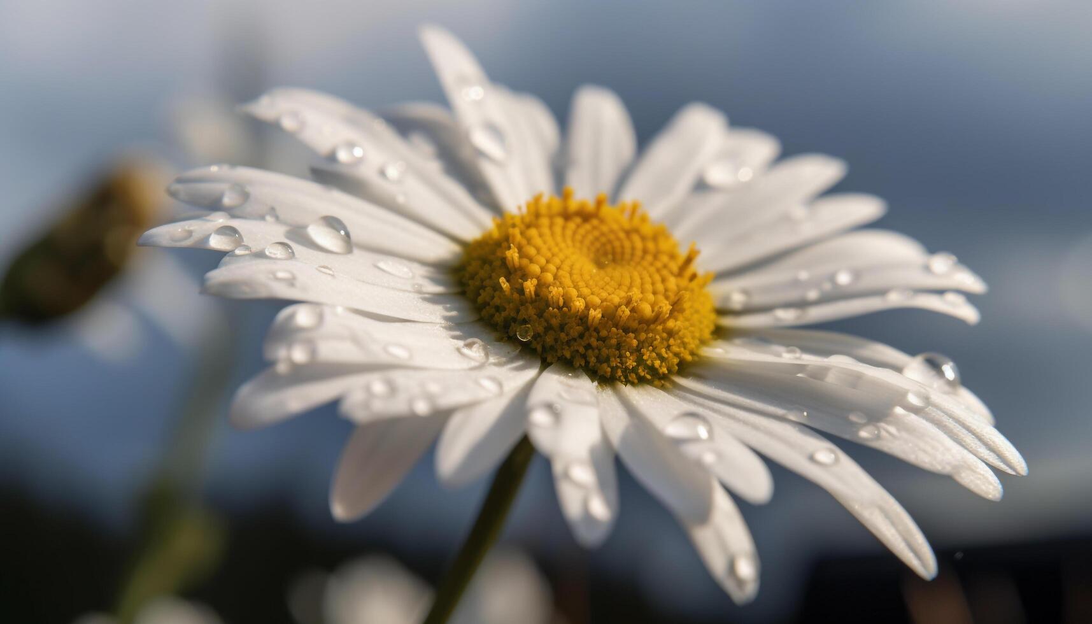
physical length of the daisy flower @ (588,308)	5.2 centimeters.
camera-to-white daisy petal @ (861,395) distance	6.8 centimeters.
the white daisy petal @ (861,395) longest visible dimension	1.8 centimeters.
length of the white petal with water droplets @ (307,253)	1.7 centimeters.
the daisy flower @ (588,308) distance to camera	7.3 centimeters.
